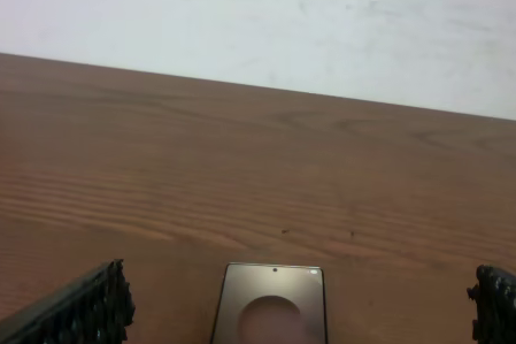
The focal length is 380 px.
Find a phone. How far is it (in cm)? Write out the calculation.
Position in the image: (269, 327)
Edges: (217, 311), (324, 311)
Size in pixels = 324 - 217 = 107 px
True size ~ 7.7 cm
Depth = focal length * true size / size in pixels = 380 * 7.7 / 107 = 27.3 cm
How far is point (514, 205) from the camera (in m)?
0.426
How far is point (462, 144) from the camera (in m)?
0.540
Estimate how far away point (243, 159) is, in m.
0.431
